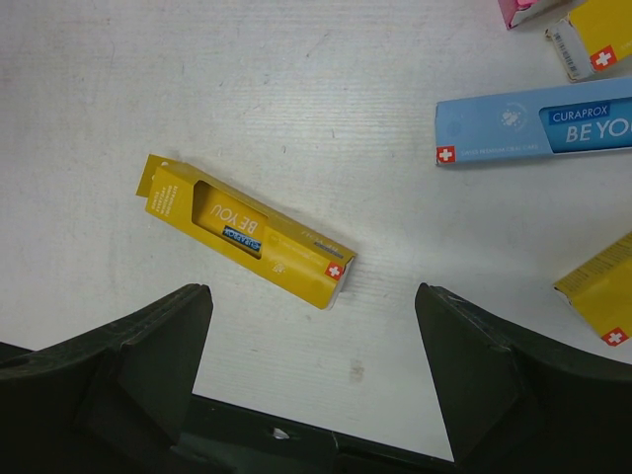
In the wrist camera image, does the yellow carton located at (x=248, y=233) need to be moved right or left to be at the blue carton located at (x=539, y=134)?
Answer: right
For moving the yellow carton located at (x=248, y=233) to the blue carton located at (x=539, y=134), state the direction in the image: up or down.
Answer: up
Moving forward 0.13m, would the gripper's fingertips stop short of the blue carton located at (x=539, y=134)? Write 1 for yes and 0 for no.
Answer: 0
